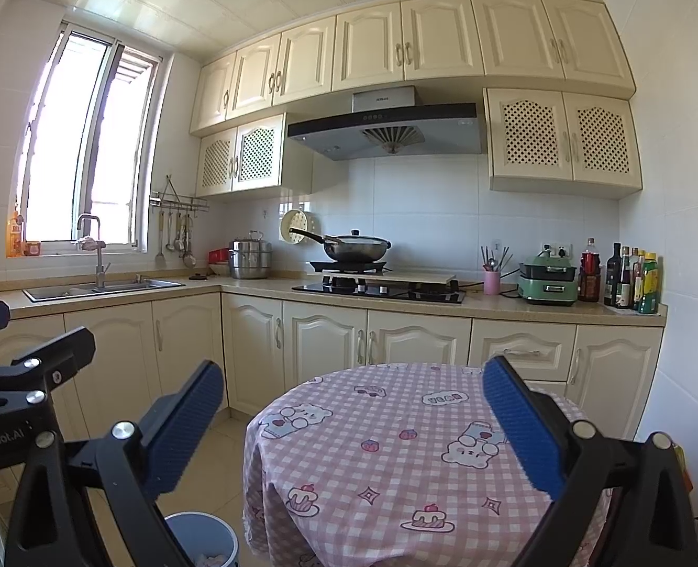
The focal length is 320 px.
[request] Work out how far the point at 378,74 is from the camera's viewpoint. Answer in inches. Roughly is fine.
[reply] 51in
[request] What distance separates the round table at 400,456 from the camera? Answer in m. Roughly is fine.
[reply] 0.40m
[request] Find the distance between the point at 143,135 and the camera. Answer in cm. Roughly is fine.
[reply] 165cm
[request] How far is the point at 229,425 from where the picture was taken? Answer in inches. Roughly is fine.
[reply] 63in
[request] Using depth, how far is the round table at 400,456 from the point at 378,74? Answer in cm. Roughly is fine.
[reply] 154cm
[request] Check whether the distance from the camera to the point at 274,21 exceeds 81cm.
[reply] Yep
